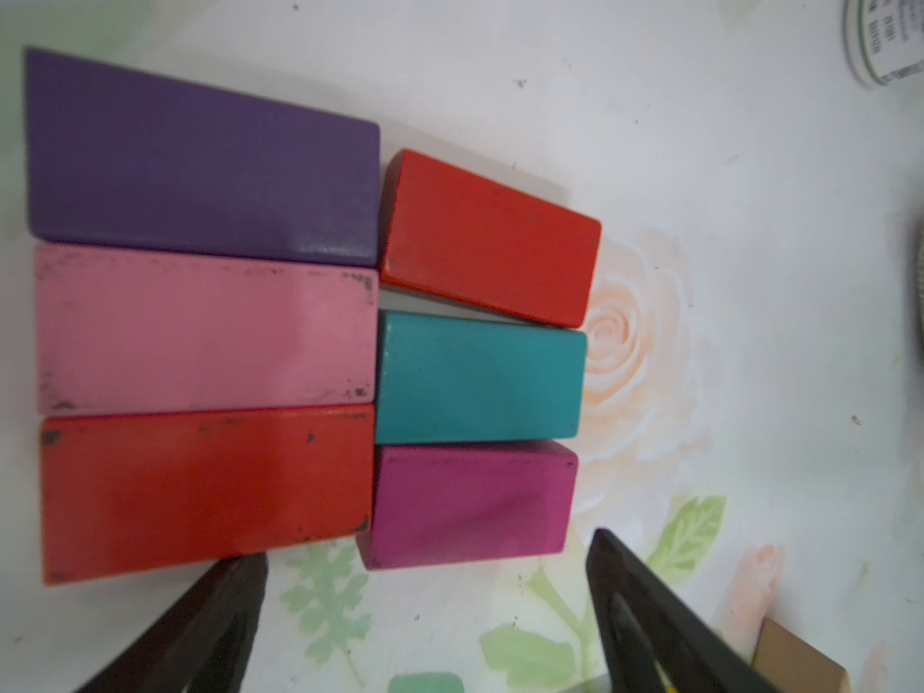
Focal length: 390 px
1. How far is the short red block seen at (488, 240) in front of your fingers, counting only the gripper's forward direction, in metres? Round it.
Estimated 0.04 m.
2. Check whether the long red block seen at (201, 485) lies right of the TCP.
No.
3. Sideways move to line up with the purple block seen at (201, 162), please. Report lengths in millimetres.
42 mm to the left, roughly.
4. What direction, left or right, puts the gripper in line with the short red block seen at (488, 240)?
The answer is right.
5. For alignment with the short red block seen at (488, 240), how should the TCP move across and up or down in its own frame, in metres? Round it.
The gripper should go 0.01 m to the right and 0.06 m up.
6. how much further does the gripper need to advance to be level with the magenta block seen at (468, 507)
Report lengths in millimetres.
Approx. 10 mm.
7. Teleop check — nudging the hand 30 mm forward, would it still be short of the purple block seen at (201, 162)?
No.
